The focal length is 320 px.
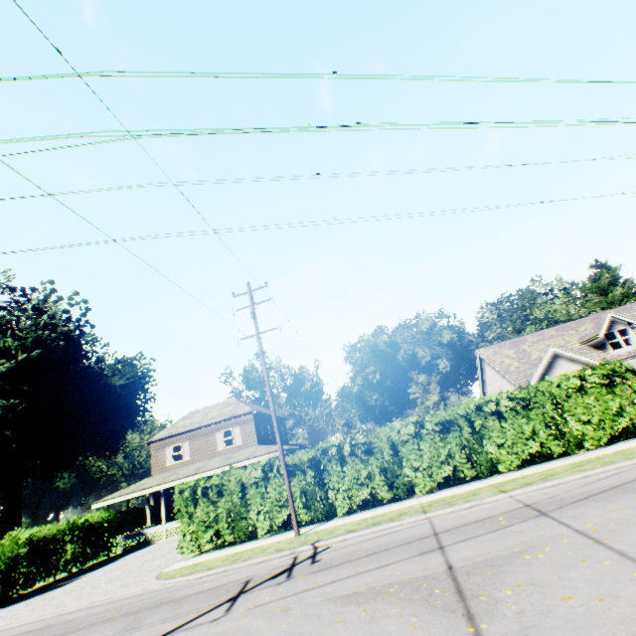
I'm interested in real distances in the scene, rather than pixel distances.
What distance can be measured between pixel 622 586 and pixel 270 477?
13.1 metres

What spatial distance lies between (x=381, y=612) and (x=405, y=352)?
62.1 m

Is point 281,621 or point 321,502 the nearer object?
point 281,621

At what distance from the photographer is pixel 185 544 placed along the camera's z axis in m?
14.6

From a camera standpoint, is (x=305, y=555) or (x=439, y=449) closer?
(x=305, y=555)

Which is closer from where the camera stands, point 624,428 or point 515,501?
point 515,501

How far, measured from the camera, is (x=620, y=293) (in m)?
67.8

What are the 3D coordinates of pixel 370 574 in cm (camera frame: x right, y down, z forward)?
(119, 585, 724)

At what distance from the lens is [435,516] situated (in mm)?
10469

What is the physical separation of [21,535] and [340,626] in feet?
74.6

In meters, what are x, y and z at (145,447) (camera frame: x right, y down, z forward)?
(-38.80, 29.18, 71.56)

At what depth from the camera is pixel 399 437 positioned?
575 inches

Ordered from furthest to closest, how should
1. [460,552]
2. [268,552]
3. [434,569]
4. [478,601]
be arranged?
[268,552]
[460,552]
[434,569]
[478,601]

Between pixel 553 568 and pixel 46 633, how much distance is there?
1400cm

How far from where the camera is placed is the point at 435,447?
46.4ft

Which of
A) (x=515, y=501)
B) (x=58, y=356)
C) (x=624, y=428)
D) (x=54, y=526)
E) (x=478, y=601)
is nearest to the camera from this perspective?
(x=478, y=601)

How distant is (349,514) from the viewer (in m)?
14.6

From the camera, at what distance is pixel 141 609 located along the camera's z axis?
9375mm

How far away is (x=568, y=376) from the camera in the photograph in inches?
561

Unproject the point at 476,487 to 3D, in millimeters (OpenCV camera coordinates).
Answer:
(6149, 6573, 12336)

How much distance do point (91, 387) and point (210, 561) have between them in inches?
1642

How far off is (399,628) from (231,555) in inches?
402

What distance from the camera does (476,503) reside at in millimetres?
10391
